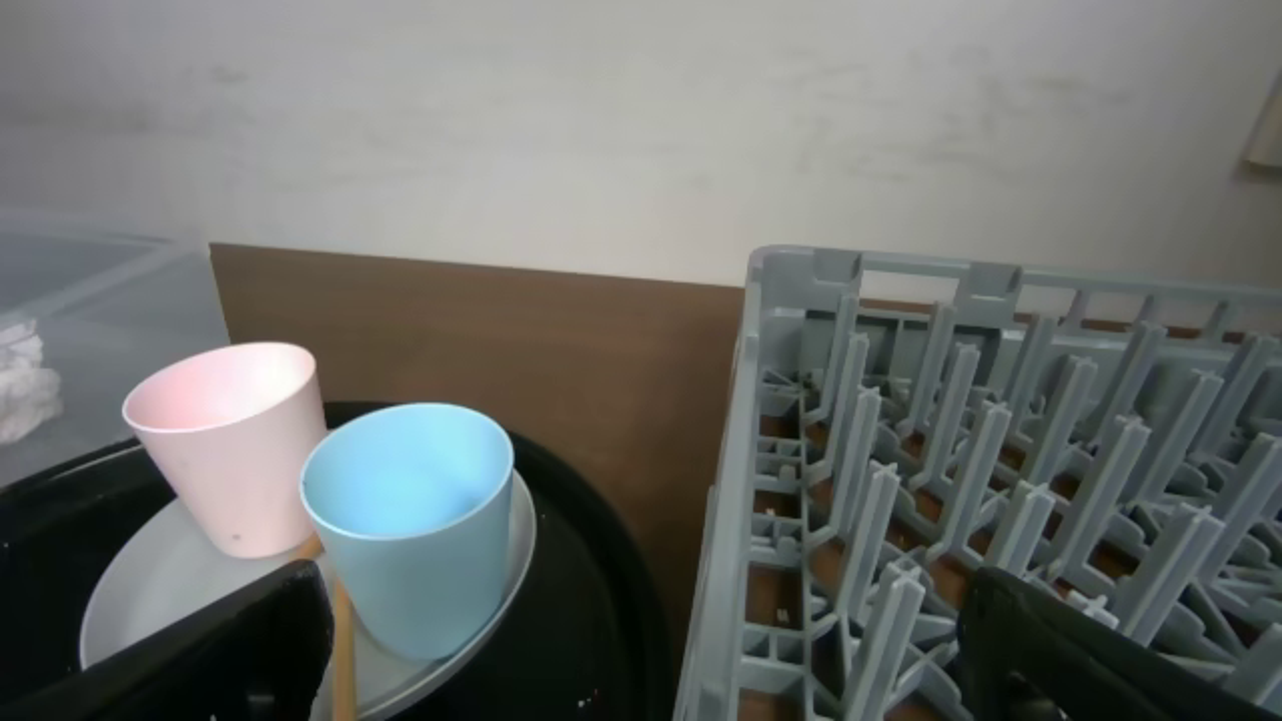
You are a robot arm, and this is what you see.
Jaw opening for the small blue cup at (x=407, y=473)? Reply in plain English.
I'd estimate 0.065m.
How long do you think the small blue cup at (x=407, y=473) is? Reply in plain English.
Probably 0.098m.
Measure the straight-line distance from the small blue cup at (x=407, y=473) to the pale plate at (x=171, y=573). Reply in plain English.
0.129m
